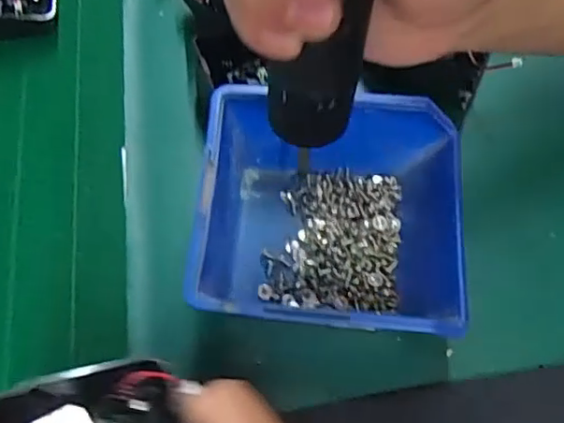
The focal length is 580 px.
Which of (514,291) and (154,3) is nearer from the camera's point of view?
(514,291)

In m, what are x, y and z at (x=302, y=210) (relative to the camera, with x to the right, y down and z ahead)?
(0.011, -0.001, 0.318)

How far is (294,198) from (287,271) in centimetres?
4.1

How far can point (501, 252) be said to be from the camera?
0.320 meters

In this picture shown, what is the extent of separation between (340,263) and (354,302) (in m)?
0.022

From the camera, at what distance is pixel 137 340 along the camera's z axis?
11.41 inches

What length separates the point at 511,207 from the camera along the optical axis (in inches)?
12.95

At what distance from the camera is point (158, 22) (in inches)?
14.67

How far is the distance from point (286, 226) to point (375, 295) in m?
0.060

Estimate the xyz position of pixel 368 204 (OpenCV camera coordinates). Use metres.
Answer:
(0.047, -0.004, 0.316)

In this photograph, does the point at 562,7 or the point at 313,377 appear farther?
the point at 313,377

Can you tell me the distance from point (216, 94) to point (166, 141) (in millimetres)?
75

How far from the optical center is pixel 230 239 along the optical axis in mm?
314

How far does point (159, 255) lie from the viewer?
31.3 cm

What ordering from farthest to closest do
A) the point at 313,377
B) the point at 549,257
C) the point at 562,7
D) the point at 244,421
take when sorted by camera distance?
1. the point at 549,257
2. the point at 313,377
3. the point at 562,7
4. the point at 244,421

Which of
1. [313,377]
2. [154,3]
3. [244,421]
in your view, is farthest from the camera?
[154,3]

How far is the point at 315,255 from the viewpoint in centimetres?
30.7

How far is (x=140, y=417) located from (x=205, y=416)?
3.5 cm

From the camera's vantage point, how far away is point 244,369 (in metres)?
0.288

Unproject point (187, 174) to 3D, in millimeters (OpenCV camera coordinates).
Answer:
(-55, -21, 337)

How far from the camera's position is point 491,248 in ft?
1.051

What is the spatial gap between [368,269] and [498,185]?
0.312 ft

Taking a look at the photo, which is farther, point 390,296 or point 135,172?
point 135,172
